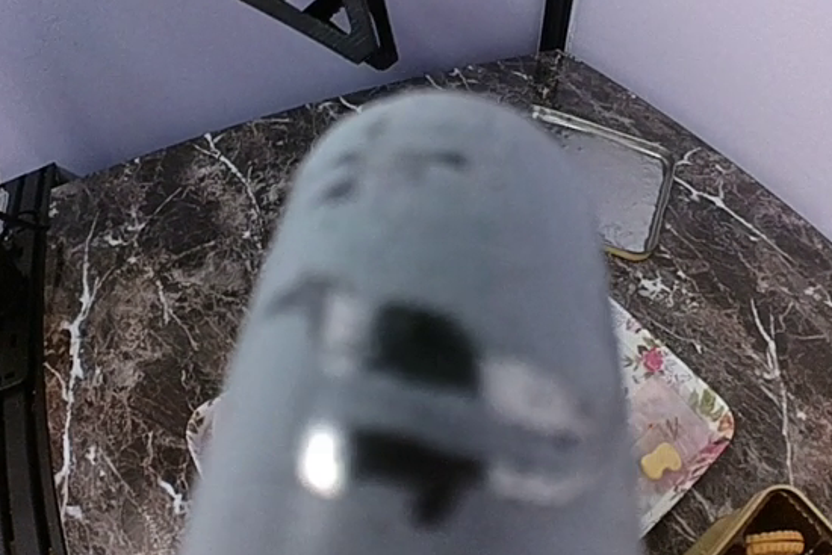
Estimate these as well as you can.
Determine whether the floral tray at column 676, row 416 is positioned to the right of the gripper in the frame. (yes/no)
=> Yes.
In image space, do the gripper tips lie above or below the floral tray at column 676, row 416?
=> The gripper tips appear below the floral tray at column 676, row 416 in the frame.
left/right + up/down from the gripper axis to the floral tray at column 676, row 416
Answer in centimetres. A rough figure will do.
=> You'd move 15 cm right and 14 cm down.
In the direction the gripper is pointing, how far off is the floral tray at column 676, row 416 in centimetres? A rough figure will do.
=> Around 16 cm forward.
